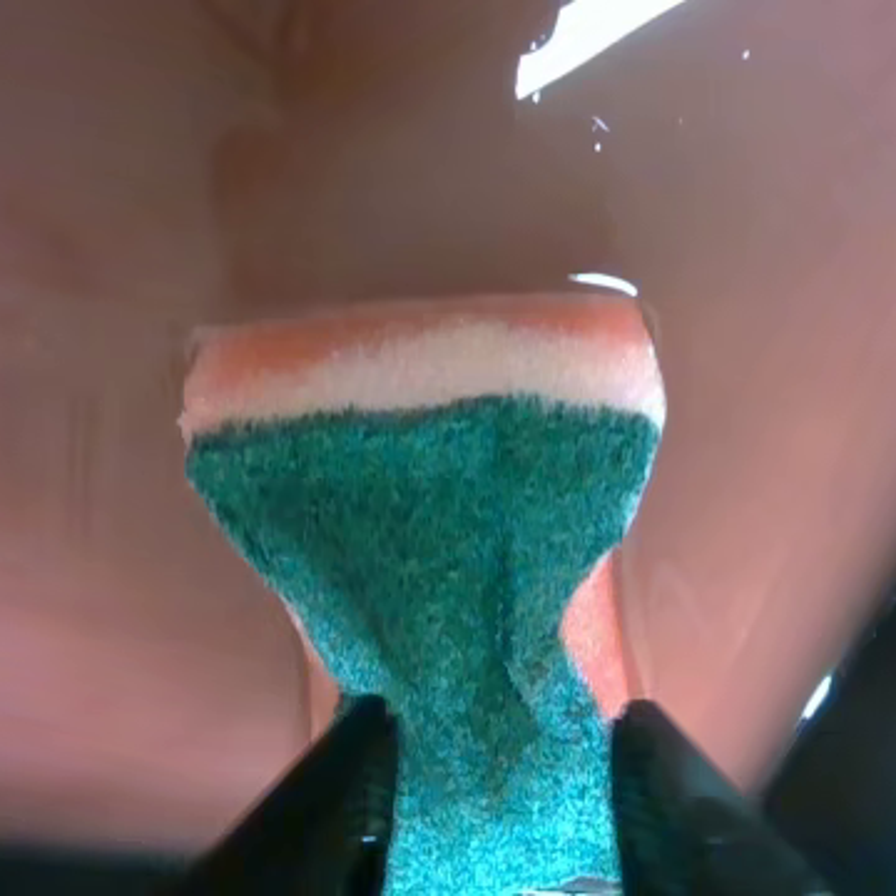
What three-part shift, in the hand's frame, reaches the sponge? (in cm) left: 0.8, up: 3.6 and forward: 0.7
